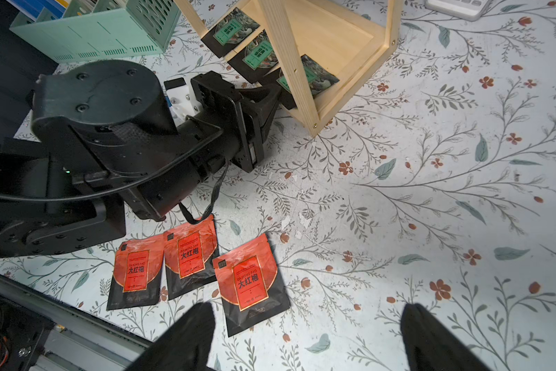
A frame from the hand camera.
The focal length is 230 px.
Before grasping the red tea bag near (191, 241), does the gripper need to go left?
yes
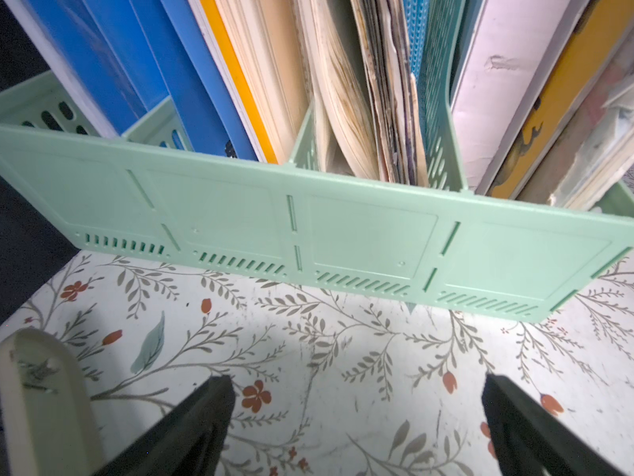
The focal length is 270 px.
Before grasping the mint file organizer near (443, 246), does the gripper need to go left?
no
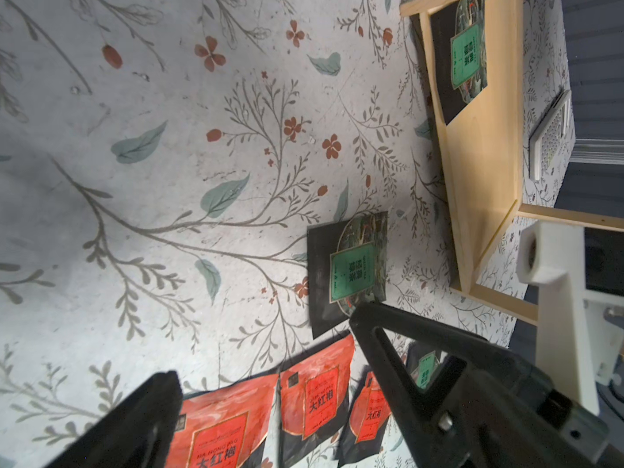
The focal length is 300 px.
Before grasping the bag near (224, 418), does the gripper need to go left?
yes
